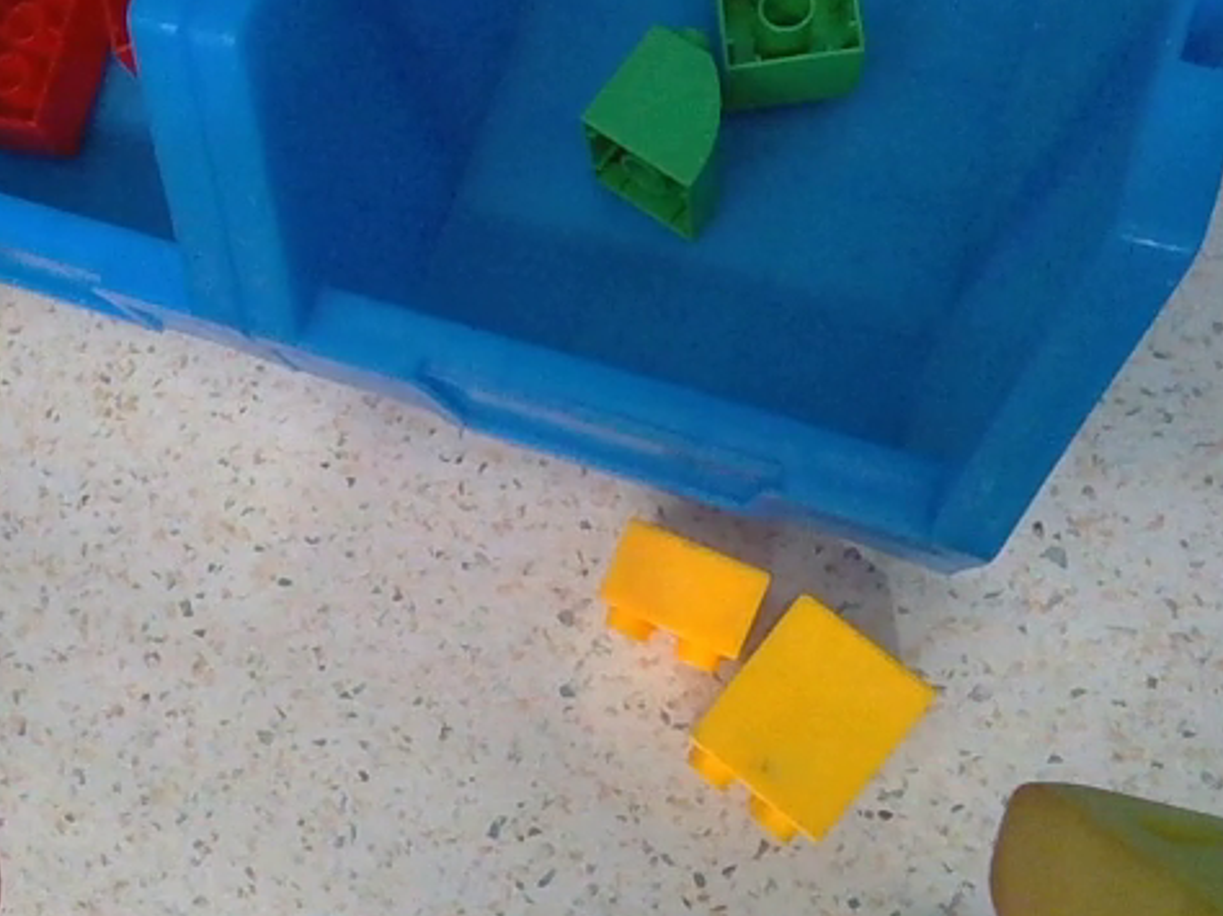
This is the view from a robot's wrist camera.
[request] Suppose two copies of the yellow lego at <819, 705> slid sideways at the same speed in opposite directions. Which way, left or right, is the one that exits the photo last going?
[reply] left
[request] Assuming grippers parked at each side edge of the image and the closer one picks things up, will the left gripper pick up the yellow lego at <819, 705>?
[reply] no
